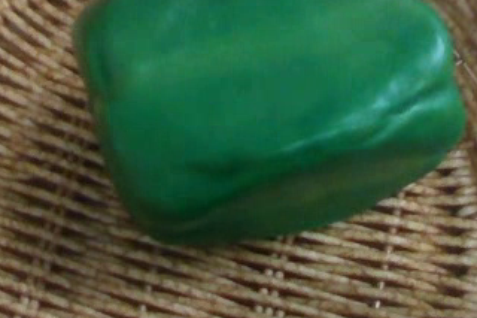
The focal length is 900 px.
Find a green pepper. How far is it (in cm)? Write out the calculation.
Location: (266, 64)
Edges: (98, 128), (436, 16)
Size in pixels = sqrt((436 - 98)^2 + (128 - 16)^2) = 356 px
True size ≈ 7.5 cm
Distance from the camera = focal length * true size / size in pixels = 900 * 7.5 / 356 = 19.0 cm
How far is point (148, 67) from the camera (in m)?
0.19
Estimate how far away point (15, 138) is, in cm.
25.9
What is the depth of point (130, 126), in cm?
19.1
